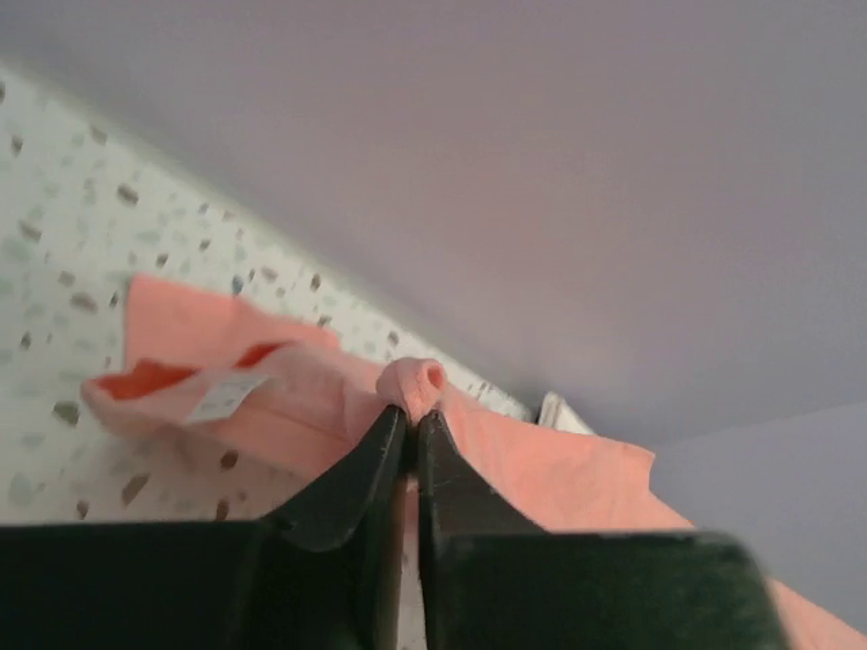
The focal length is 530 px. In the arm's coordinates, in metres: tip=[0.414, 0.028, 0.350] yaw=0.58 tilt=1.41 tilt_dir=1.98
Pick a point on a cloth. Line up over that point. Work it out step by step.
Cloth: pixel (191, 337)
Going straight down, the gripper lands at: (338, 439)
Offset right in the picture ≈ 0.061 m (measured parallel to the ground, though from here the point appears left of the landing spot)
Offset up in the picture ≈ 0.169 m
Picture right, in the arm's axes = (cos(yaw), sin(yaw)) = (cos(0.58), sin(0.58)) = (0.836, 0.548)
Picture up, in the arm's axes = (-sin(yaw), cos(yaw)) = (-0.548, 0.836)
Move = offset right · picture right + offset up · picture up = 0.061 · (0.836, 0.548) + 0.169 · (-0.548, 0.836) = (-0.042, 0.175) m
New position = tip + move = (0.414, 0.028) + (-0.042, 0.175) = (0.372, 0.203) m
Length of the move = √((-0.042)² + 0.175²) = 0.180 m
Lined up before the move (within 0.02 m)? 0.180 ≥ 0.02, so no
